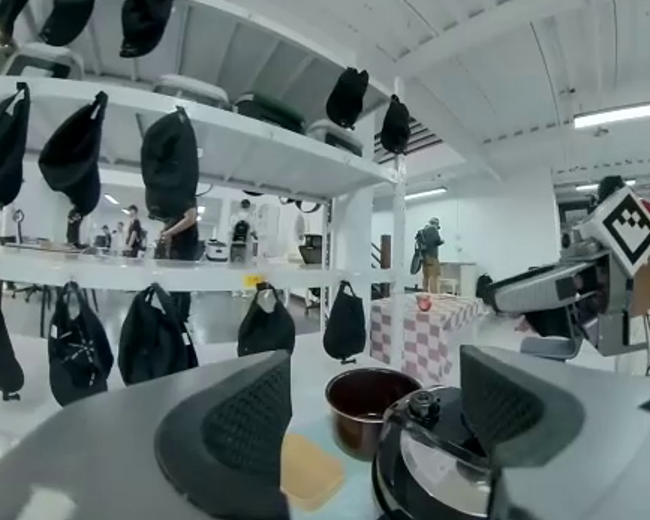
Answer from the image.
- Tell me which of the spot at (283,414) and the spot at (235,131) is more distant from the lens.
- the spot at (235,131)
- How far back from the lens is the spot at (318,346)? (Unit: cm) A rough figure will do.
- 114 cm
- Using depth, how far is the spot at (435,143) from the spot at (318,346)? (Unit: cm) A rough figure will do.
- 392 cm
- Work out which of the spot at (345,249) and the spot at (435,143) is closer to the camera.
- the spot at (345,249)
- For this image, determine the depth of the spot at (423,30). (Unit: cm) A rough figure will do.
- 119 cm
- So is the spot at (415,309) further from the camera than 300 cm, would you say? Yes or no?
- no
- Please give distance of the spot at (423,30) from the spot at (415,309). (Unit: cm) A rough figure will do.
- 220 cm
